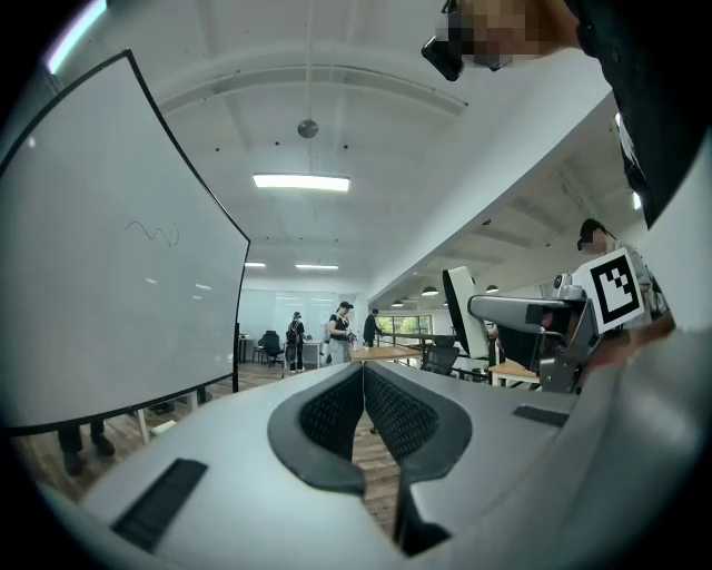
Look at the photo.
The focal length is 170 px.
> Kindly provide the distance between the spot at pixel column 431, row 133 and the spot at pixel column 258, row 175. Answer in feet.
7.8 ft
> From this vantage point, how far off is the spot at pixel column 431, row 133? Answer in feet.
5.9 ft
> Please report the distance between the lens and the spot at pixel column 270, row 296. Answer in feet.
17.1 ft
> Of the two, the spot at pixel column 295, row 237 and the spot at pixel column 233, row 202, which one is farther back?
the spot at pixel column 295, row 237
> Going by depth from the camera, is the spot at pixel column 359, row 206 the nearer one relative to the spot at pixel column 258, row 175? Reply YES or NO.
NO
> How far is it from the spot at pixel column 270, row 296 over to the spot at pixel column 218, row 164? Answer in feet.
13.6 ft
